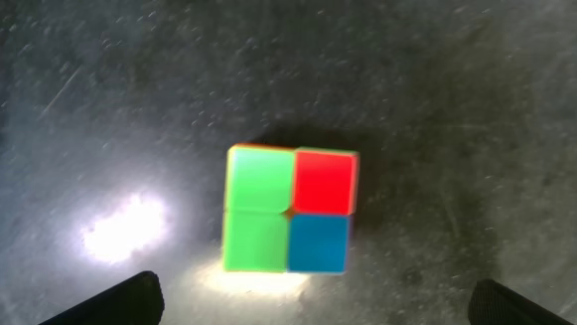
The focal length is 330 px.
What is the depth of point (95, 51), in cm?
16.0
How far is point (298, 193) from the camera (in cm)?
12.9
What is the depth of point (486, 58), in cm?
19.0
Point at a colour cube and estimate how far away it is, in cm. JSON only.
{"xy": [290, 185], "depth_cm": 12.8}
